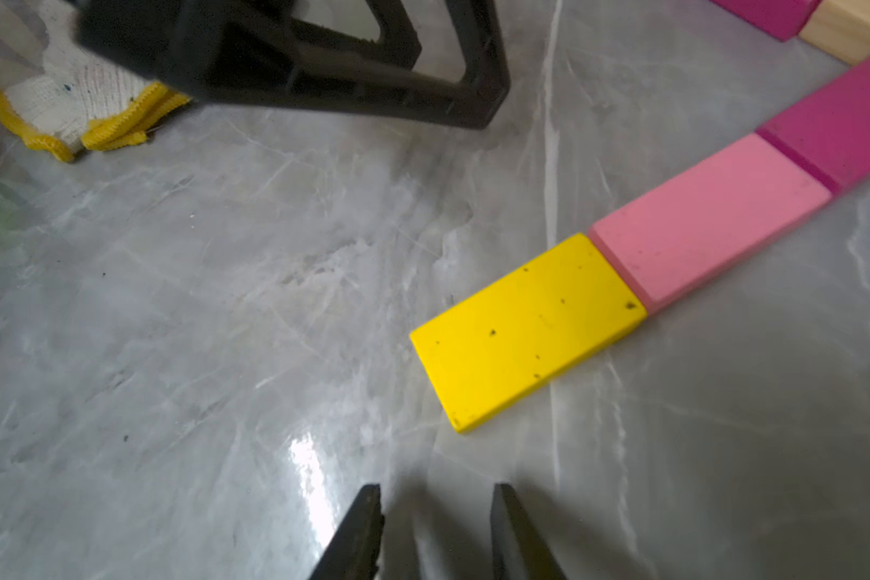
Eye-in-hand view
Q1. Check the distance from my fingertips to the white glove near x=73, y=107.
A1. 251 mm.

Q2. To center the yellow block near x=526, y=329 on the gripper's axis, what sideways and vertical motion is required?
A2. Right 24 mm and up 35 mm.

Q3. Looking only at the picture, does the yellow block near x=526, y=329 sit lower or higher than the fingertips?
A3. Higher.

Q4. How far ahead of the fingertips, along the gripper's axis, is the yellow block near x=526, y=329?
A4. 25 mm.

